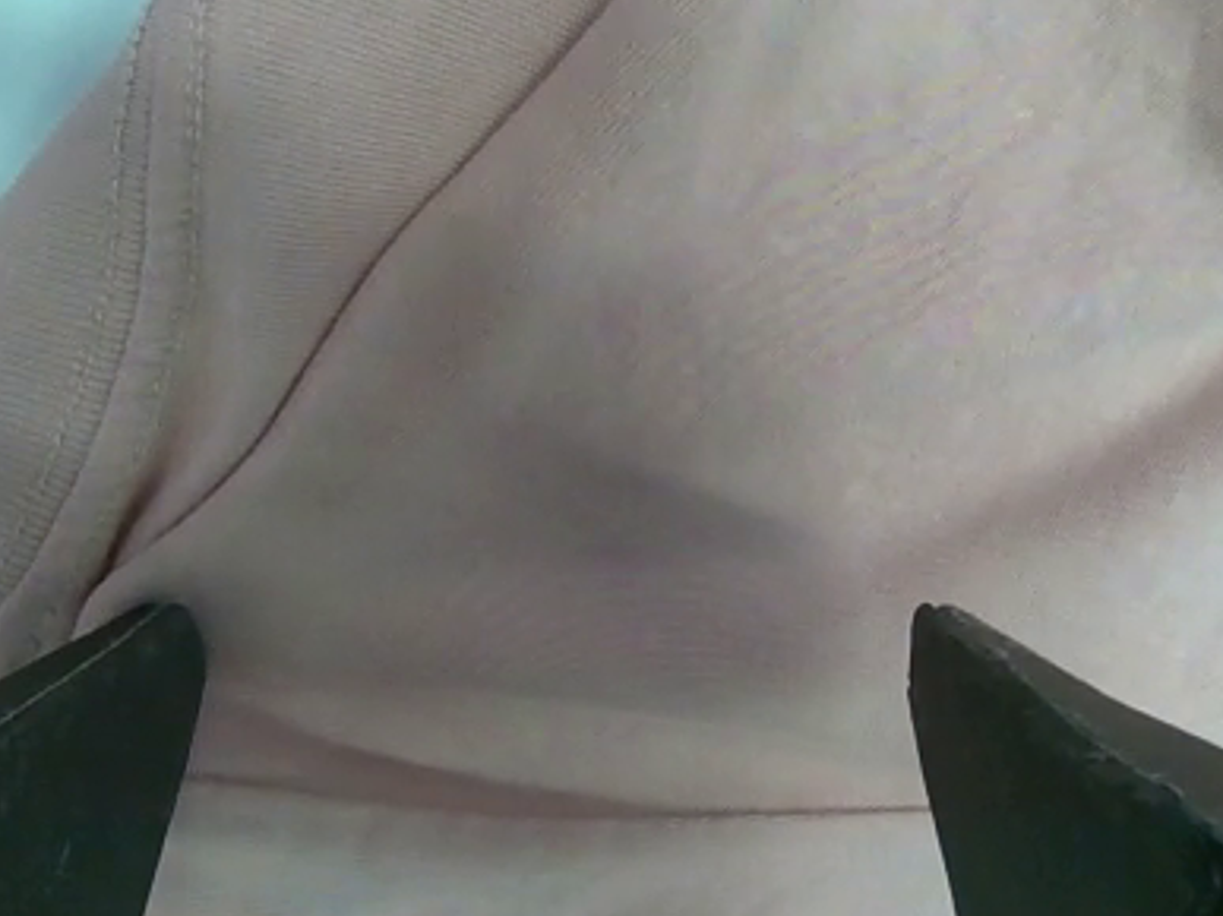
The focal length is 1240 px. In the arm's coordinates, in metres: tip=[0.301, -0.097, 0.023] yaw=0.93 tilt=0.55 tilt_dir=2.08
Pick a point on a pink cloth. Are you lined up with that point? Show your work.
Pink cloth: at (737, 159)
Going straight down, the gripper lands at: (534, 606)
Offset right in the image ≈ 0.025 m
Offset up in the image ≈ 0.055 m
Image right, in the arm's axes = (cos(yaw), sin(yaw)) = (cos(0.93), sin(0.93)) = (0.598, 0.802)
Image up, in the arm's axes = (-sin(yaw), cos(yaw)) = (-0.802, 0.598)
Move = offset right · image right + offset up · image up = 0.025 · (0.598, 0.802) + 0.055 · (-0.802, 0.598) = (-0.029, 0.053) m
Target = tip + move = (0.301, -0.097) + (-0.029, 0.053) = (0.272, -0.044) m
Distance to move = √((-0.029)² + 0.053²) = 0.060 m
Lined up (within 0.02 m)? 0.060 ≥ 0.02, so no
